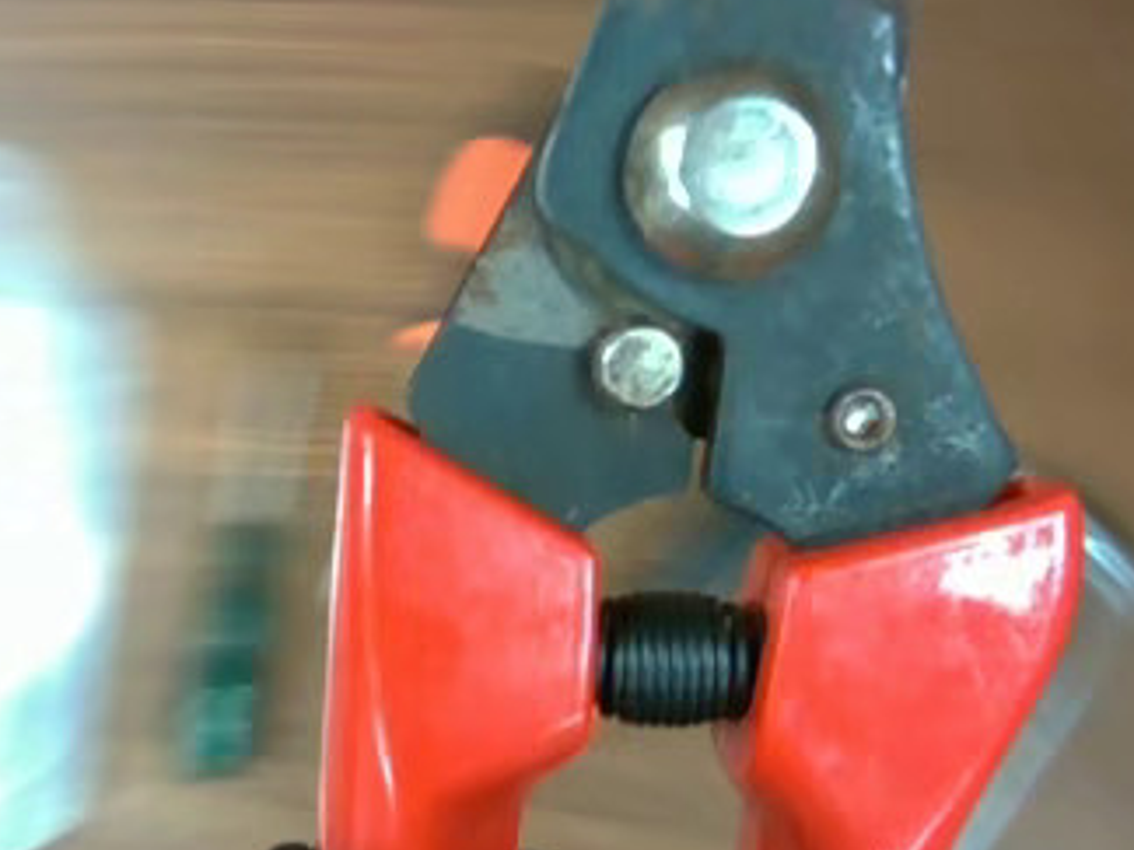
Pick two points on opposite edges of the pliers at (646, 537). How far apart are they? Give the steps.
Actual size: about 5.0 cm
Edges: (346, 425), (1041, 686)
Apparent size = sqrt((1041 - 346)^2 + (686 - 425)^2) = 742 px
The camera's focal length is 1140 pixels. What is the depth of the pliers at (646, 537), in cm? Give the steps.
Depth = focal length * actual size / apparent size = 1140 * 5.0 / 742 = 7.7 cm
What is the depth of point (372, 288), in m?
0.347
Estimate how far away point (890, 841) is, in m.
0.078
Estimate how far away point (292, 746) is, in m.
0.333
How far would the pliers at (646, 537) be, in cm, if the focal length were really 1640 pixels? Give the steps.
Depth = focal length * actual size / apparent size = 1640 * 5.0 / 742 = 11.1 cm
